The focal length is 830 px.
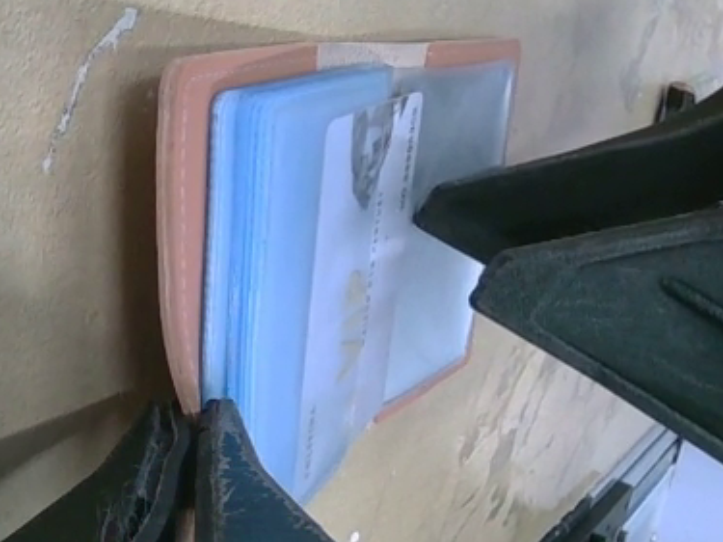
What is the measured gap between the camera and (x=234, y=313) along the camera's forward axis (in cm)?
14.5

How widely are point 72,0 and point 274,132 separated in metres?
0.039

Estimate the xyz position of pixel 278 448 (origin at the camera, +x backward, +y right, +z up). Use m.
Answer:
(-0.167, -0.017, -0.036)

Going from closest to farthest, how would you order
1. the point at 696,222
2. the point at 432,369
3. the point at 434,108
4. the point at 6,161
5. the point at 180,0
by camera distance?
the point at 6,161 < the point at 180,0 < the point at 696,222 < the point at 434,108 < the point at 432,369

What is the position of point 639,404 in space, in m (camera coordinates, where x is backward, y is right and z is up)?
(-0.177, 0.055, -0.027)

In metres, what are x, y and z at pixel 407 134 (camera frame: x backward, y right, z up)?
(-0.196, 0.010, 0.032)

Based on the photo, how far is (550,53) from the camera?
0.934 ft

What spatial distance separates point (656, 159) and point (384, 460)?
0.118 metres

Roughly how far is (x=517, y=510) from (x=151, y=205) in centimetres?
31.9

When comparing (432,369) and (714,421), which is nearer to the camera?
(714,421)

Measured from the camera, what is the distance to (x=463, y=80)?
22.1cm

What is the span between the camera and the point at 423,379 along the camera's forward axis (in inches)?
9.84

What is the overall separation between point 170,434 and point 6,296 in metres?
0.034

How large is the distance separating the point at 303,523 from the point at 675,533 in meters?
0.779

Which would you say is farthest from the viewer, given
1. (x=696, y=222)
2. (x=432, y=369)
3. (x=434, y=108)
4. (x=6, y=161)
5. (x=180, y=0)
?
(x=432, y=369)

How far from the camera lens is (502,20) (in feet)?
0.811

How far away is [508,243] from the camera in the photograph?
224 mm

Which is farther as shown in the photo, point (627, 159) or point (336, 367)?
point (627, 159)

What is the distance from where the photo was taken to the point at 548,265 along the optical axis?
0.167m

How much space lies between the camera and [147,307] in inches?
5.96

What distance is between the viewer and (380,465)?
0.862 ft

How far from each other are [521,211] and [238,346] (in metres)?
0.102

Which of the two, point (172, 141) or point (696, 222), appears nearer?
point (172, 141)
